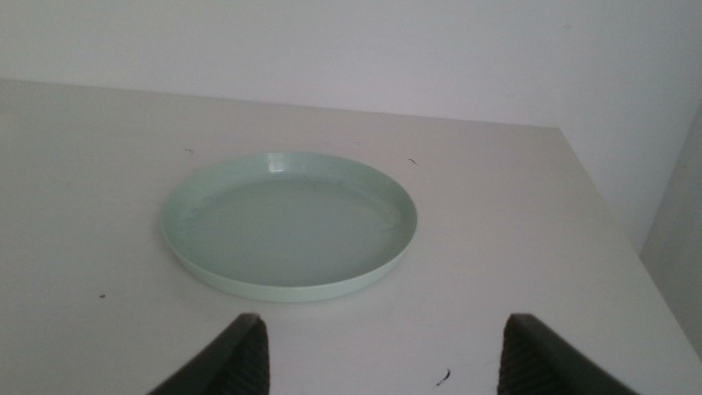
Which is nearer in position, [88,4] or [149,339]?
[149,339]

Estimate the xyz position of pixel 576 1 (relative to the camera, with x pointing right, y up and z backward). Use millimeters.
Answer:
(225, 195, -556)

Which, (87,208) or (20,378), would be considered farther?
(87,208)

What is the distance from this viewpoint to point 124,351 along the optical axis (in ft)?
0.987

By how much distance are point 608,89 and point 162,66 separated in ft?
1.604

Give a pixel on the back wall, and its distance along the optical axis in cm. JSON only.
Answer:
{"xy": [360, 38], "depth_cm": 58.8}

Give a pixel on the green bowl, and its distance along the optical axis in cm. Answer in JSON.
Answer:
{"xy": [289, 225], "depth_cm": 41.8}

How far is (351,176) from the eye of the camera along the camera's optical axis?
1.546ft

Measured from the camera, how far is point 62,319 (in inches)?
12.57

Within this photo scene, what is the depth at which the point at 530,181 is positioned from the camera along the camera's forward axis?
509 millimetres

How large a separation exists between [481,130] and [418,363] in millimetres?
365

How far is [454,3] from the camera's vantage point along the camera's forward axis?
1.846 feet

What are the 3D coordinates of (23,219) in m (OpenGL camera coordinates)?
(-0.239, -0.016, -0.405)

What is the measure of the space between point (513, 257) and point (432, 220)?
0.070m

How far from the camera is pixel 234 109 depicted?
616 mm

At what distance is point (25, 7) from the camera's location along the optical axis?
0.595 metres

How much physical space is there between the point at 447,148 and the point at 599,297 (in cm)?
23.9

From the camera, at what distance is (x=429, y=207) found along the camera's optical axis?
0.457 metres

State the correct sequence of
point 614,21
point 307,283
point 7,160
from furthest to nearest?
1. point 614,21
2. point 7,160
3. point 307,283
